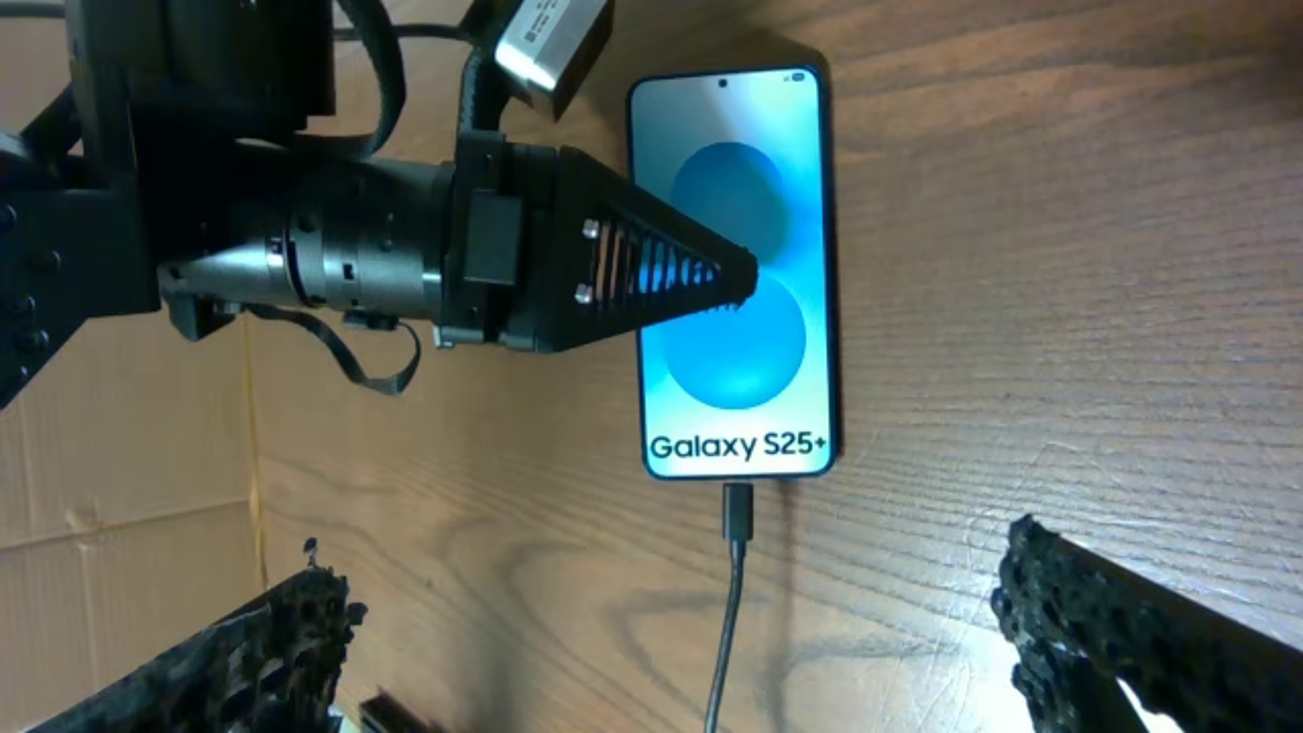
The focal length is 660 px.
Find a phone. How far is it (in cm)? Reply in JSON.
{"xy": [725, 125], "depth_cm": 26.2}
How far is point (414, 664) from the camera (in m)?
0.56
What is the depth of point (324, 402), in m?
0.66
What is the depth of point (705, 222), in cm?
26.7
